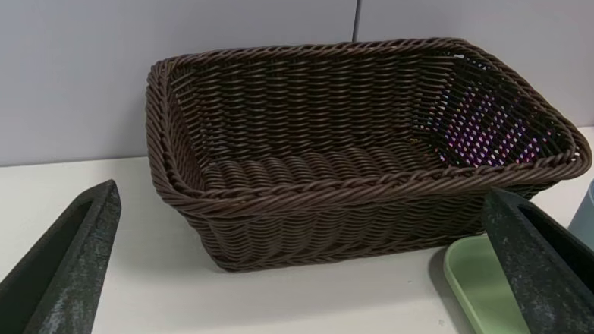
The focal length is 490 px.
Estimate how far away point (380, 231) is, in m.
0.356
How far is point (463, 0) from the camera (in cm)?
42.7
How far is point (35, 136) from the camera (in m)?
0.458
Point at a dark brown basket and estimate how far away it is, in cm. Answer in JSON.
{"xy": [334, 147], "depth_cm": 47.8}
